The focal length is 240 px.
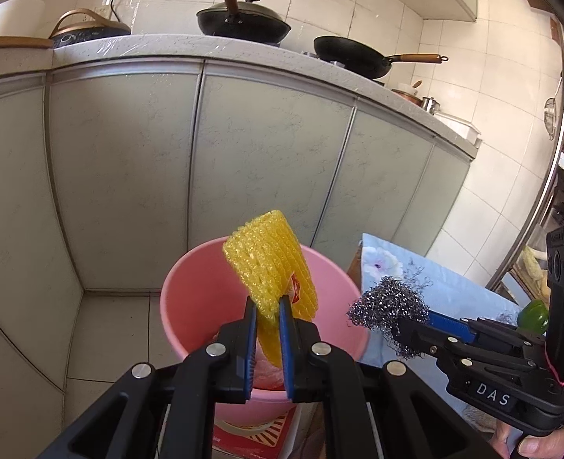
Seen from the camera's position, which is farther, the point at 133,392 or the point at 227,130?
the point at 227,130

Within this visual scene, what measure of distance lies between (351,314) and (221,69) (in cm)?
51.6

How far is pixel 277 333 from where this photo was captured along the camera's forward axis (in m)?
0.115

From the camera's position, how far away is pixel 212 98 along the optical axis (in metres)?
0.459

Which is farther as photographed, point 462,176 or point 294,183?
point 462,176

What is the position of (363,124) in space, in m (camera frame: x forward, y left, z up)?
(0.612, -0.230, 0.296)

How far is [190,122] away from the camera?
0.472 metres

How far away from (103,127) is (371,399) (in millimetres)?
608

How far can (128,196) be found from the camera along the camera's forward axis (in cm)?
50.7

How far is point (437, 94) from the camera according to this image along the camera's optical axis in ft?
3.213

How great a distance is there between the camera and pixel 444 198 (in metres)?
0.938

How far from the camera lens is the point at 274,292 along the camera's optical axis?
0.116m

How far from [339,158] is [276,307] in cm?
61.2

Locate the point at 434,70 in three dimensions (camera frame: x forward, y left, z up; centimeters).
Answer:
(95.4, -87.7, 91.0)

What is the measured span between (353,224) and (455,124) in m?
0.698

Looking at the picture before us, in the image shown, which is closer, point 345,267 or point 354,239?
point 354,239

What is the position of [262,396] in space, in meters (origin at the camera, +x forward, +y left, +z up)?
(0.151, 0.013, -0.124)

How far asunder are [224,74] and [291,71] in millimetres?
152

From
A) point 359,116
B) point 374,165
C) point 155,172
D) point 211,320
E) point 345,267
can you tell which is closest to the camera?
point 211,320

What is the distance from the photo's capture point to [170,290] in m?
0.221

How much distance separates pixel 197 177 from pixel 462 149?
40.63 inches

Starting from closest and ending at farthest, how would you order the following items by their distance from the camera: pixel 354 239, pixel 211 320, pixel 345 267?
pixel 211 320 → pixel 354 239 → pixel 345 267

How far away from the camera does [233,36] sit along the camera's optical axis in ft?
1.815
